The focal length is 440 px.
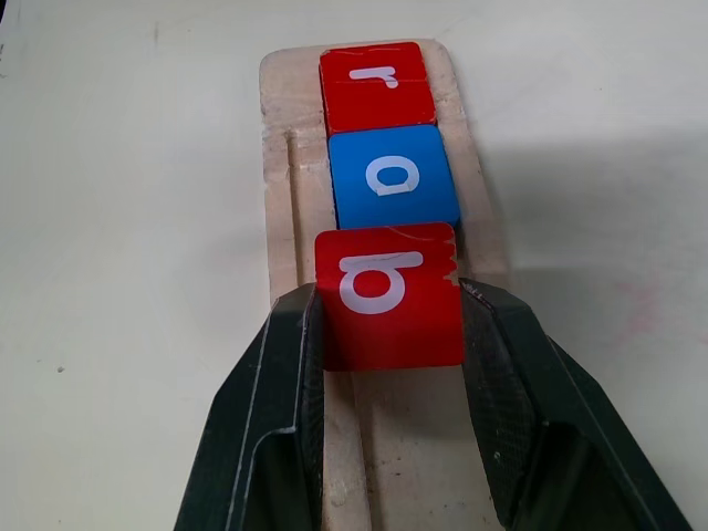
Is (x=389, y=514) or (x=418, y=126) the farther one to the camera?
(x=418, y=126)

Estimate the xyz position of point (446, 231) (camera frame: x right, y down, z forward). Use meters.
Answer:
(0.022, -0.007, 0.099)

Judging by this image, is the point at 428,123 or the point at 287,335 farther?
the point at 428,123

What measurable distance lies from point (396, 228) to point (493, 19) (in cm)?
11.8

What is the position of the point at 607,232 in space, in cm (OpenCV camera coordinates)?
(7.9, -1.0, 13.2)

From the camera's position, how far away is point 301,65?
157 millimetres

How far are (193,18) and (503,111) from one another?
12.6 centimetres

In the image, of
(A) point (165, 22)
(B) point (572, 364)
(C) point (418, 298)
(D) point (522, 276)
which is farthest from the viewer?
(A) point (165, 22)

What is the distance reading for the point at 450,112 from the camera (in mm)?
145

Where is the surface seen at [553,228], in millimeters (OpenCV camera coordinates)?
(62, -11, 132)

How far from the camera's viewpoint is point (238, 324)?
0.12 m

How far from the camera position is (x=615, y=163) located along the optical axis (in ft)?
0.47

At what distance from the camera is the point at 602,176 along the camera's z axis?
5.50 inches

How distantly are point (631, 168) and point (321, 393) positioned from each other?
0.418 feet

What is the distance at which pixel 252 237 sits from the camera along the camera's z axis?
13.4cm

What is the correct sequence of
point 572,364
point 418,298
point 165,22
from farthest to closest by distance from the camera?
point 165,22 → point 418,298 → point 572,364

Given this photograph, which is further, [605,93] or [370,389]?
[605,93]

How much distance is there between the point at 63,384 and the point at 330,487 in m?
0.08

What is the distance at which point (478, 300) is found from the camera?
84 mm

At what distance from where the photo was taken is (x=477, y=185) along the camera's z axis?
13.4cm

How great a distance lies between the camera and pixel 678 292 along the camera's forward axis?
0.412 feet

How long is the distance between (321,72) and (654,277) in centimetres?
12.0

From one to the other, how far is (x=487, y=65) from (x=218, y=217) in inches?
4.34
